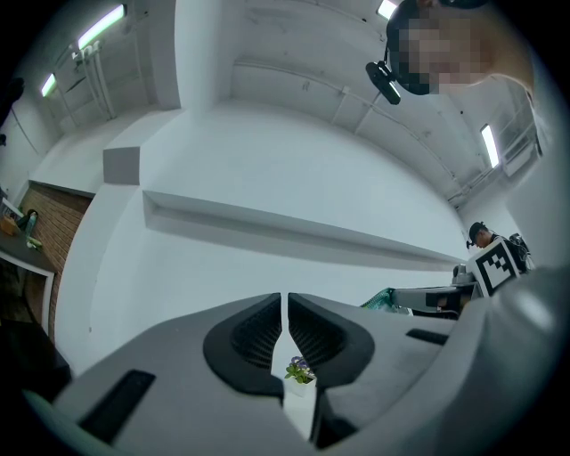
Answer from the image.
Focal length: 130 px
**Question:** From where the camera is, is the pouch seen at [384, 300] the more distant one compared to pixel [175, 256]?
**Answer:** no

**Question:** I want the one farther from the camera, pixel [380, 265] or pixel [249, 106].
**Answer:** pixel [249, 106]

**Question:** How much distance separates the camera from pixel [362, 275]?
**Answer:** approximately 30.6 inches

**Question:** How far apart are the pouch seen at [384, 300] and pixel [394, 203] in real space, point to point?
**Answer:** approximately 47.3 inches

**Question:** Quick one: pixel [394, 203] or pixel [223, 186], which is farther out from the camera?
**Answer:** pixel [394, 203]

